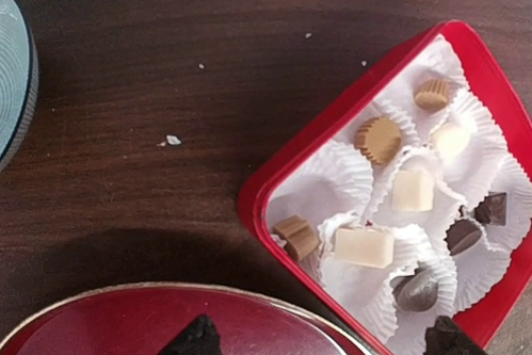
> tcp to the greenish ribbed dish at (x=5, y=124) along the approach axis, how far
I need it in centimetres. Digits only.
4.6
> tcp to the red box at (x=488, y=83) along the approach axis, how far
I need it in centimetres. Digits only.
17.2
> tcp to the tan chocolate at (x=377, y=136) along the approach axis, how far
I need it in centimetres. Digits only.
14.3
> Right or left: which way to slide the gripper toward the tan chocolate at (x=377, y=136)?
right
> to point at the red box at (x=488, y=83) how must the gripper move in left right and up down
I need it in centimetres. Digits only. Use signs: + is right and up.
11.8, 3.3
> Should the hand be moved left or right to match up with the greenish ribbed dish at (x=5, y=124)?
left
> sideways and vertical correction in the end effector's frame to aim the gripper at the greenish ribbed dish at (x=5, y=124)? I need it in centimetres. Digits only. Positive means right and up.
-13.9, 4.9
